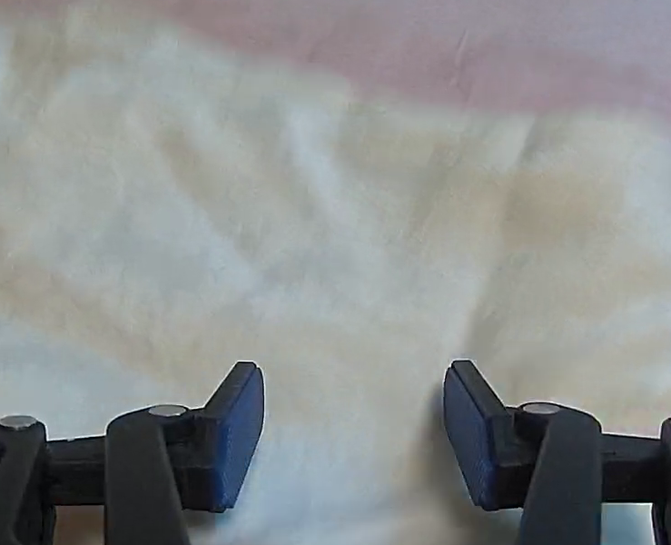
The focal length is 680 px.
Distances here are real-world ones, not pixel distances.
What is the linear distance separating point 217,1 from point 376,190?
0.261 meters

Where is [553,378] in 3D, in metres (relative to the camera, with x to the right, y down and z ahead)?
(0.049, 0.024, 0.148)

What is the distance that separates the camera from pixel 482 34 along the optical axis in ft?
1.204

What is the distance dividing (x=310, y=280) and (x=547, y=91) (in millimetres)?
190

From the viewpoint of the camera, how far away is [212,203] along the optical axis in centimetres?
22.0

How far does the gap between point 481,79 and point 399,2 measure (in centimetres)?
11.4

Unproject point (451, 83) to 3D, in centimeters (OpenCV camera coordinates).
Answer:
(5.7, -9.3, 32.4)

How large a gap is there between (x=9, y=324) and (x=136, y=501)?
12.9 cm

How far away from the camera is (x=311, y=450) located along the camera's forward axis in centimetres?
14.1

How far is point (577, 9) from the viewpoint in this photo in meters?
0.399

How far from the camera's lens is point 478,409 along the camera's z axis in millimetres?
112

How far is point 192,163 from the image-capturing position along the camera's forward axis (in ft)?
0.762

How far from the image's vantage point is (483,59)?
344 mm

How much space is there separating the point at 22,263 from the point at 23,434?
0.415 feet

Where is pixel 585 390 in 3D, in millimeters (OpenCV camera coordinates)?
(55, 27, 144)

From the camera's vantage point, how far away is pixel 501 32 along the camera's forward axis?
0.369m

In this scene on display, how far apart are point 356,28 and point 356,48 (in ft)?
0.096

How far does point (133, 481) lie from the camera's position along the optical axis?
0.261 ft
